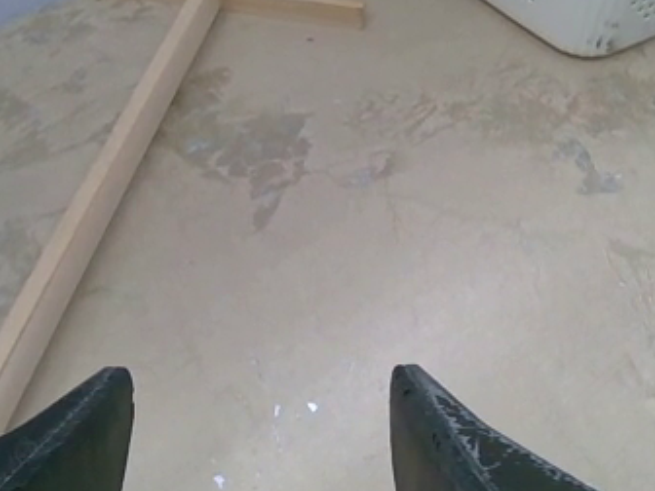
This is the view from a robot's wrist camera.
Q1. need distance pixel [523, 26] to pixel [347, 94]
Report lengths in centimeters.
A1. 17.0 centimetres

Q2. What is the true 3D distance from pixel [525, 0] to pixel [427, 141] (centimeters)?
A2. 15.4 centimetres

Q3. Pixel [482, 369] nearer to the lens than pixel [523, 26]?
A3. Yes

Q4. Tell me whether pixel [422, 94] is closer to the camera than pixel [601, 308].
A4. No

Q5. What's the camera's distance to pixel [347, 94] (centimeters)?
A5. 62.0 centimetres

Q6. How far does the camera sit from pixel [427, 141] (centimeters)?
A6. 59.0 centimetres

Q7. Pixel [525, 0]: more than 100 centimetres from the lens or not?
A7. No

